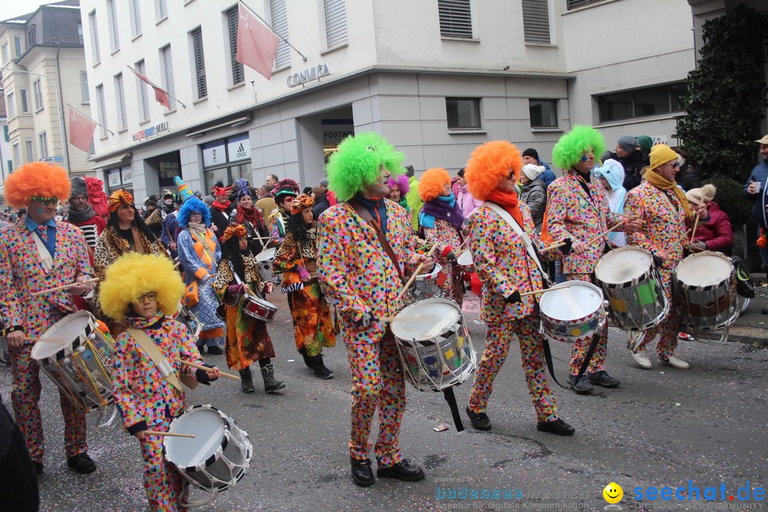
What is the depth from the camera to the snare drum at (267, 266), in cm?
745.3
